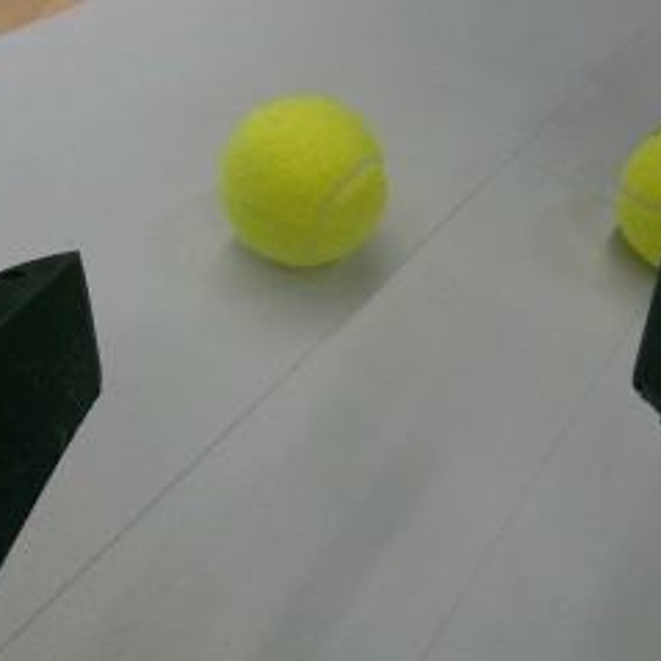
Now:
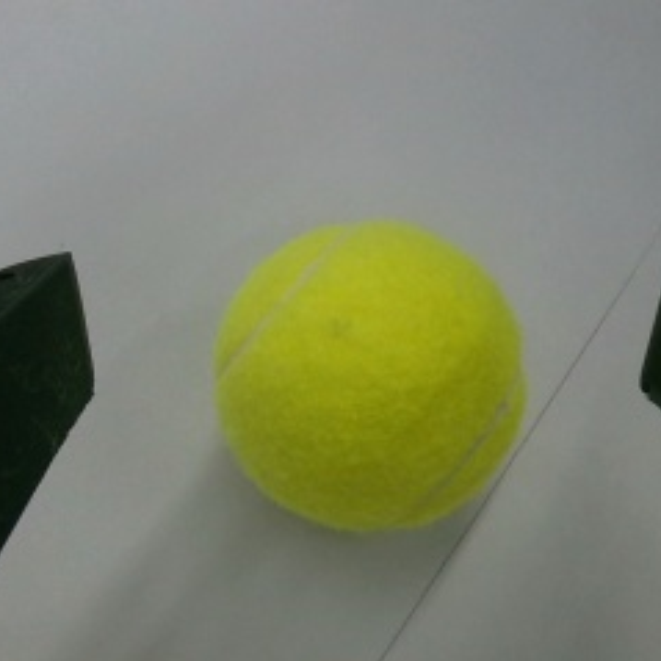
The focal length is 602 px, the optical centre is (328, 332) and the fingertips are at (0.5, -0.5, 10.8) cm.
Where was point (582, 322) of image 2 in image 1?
[453, 200]
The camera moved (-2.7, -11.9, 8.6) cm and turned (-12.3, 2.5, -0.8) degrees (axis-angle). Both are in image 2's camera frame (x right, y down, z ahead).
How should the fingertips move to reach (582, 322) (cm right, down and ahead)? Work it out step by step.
Match in image 1: (453, 200)
Lens distortion: small
Corrected for the turn = (453, 200) rotated by (12.3, -2.5, 0.8) degrees = (437, 59)
Shift in y = 59 - 322 = -263 px
Pixels from centre = 59 - 332 = -273 px
Depth = (focal length * move down - pixels from centre * move ahead) / shift = (602 * (-11.9) - (-273) * 8.6) / (-263) = (-7163.8 - (-2347.8)) / (-263) = -4816 / (-263) = 18.3 cm
Right of the camera = (x - centre x) * depth / focal length = (582 - 328) * 18.3 / 602 = 7.7 cm
Down from the camera = (y - centre y) * depth / focal length = (322 - 332) * 18.3 / 602 = -0.3 cm
Offset = (right, down, depth) - fingertips = (7.7, -0.3, 18.3) - (0.5, -0.5, 10.8) = (7.2, 0.2, 7.5) cm
Would the fingertips close on that exact spot? no
